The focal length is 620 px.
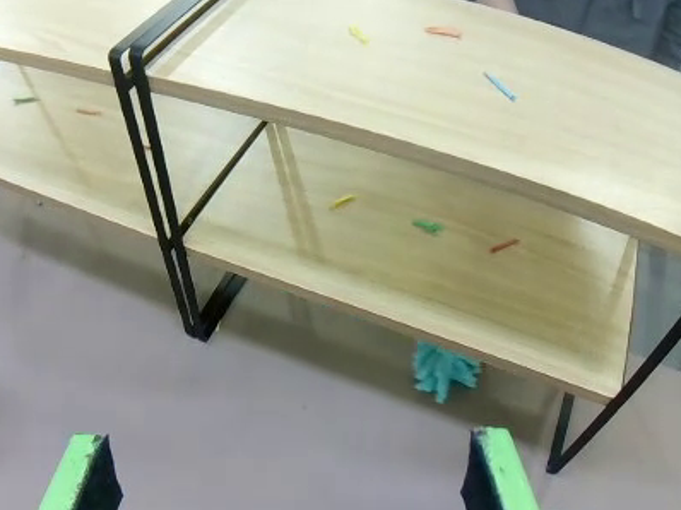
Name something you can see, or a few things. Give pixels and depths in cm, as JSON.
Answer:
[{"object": "shelves", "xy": [418, 81], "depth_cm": 39.9}]

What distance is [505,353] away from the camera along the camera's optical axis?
479 millimetres

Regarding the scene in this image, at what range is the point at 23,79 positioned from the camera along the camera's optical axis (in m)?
0.696

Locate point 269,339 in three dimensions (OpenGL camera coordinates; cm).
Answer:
(-7.6, -9.2, -66.4)

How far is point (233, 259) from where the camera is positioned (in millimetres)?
529

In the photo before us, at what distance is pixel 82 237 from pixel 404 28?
502 mm

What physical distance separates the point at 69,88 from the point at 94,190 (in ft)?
0.642

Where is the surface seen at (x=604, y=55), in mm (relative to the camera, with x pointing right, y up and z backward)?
(210, 156, -442)

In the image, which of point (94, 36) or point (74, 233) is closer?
point (94, 36)

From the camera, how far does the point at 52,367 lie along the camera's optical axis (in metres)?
0.625

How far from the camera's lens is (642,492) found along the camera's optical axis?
0.562 m

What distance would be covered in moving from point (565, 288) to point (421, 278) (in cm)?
13.0

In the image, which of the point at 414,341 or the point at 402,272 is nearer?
the point at 402,272

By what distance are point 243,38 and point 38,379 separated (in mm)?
437

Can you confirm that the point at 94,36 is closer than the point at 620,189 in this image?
No

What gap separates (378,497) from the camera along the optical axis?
1.839 feet

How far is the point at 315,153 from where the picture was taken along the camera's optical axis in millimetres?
620

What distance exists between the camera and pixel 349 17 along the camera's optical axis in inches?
17.58
